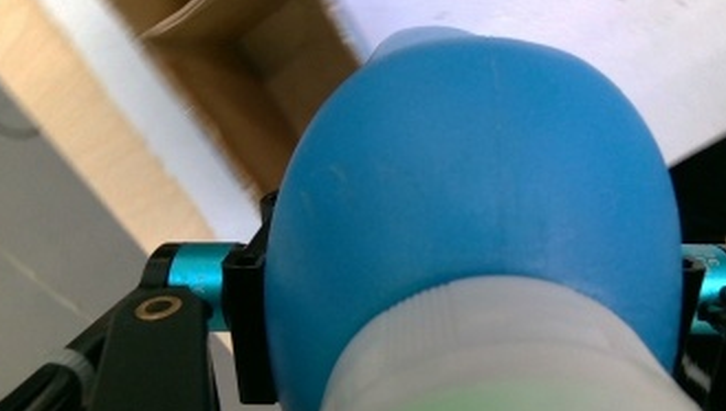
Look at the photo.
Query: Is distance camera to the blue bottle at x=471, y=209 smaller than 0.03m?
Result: Nope.
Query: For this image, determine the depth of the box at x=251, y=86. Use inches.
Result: Roughly 15.6in.
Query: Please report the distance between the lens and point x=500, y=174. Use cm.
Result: It's 7.6cm away.
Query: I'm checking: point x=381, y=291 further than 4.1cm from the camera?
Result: Yep.
